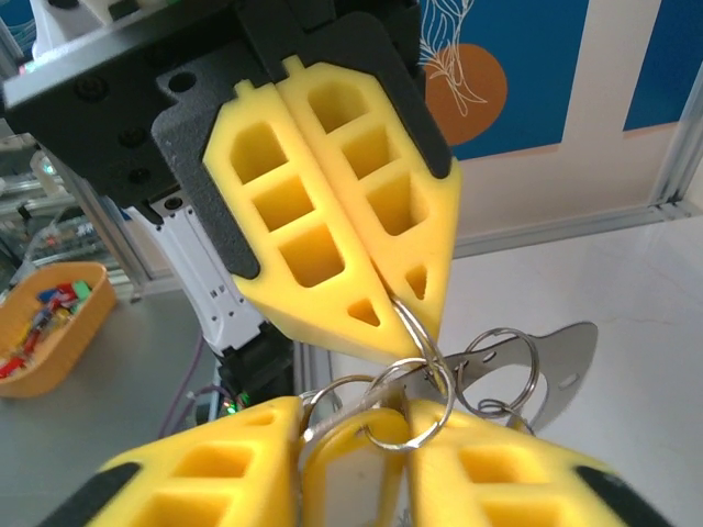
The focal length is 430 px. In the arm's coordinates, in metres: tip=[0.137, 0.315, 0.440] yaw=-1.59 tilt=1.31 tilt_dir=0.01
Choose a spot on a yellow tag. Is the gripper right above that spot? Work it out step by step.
Yellow tag: pixel (349, 467)
Spot straight below the gripper: (355, 417)
Error right in the image ≈ -0.001 m
Error up in the image ≈ -0.011 m
Image right, in the arm's axes = (cos(yaw), sin(yaw)) = (cos(-1.59), sin(-1.59)) = (-0.019, -1.000)
Image up, in the arm's axes = (-sin(yaw), cos(yaw)) = (1.000, -0.019)
Move = error right × image right + error up × image up = -0.001 × (-0.019, -1.000) + (-0.011) × (1.000, -0.019) = (-0.011, 0.001) m
Target = tip + move = (0.137, 0.315) + (-0.011, 0.001) = (0.126, 0.316) m
Distance to move = √((-0.011)² + 0.001²) = 0.011 m
Lined up (within 0.02 m)? 0.011 < 0.02, so yes
